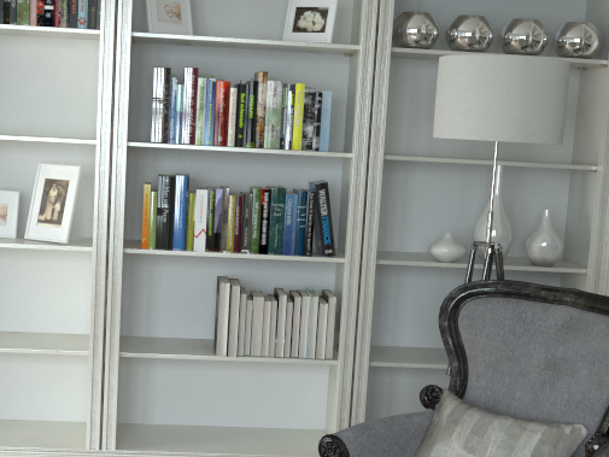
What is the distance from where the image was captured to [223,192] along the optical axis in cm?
413

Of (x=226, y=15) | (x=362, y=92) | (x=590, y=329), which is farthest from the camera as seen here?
(x=226, y=15)

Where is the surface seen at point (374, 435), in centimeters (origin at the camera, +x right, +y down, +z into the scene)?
(21, 64, 329)

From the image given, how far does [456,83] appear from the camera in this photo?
3.52 metres

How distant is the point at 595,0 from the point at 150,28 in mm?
1813

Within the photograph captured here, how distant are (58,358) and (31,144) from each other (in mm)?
897

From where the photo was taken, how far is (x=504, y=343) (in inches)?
135

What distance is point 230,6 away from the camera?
4360mm

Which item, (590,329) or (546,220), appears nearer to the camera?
(590,329)

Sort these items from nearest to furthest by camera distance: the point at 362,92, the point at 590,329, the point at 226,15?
the point at 590,329
the point at 362,92
the point at 226,15

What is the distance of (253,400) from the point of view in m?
4.53

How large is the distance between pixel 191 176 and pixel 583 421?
76.8 inches

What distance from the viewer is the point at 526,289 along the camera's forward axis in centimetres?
348

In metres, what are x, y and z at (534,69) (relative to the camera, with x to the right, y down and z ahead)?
(0.72, -0.50, 3.44)

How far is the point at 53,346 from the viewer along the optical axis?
414cm

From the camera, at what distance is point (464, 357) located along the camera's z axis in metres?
3.51

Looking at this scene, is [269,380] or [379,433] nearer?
[379,433]

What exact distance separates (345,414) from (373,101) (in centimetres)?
122

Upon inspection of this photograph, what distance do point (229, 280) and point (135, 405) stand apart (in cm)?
70

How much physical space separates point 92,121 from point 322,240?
1061 millimetres

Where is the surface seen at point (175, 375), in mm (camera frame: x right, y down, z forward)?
(-546, 622, 4479)

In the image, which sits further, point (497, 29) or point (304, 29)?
point (497, 29)

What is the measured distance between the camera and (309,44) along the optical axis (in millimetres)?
4082
